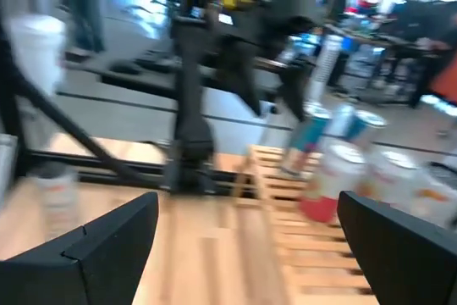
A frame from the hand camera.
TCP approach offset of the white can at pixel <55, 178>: 0.278 metres
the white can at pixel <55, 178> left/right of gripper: left
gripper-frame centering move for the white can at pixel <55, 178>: 0.269 metres left, 0.125 metres down
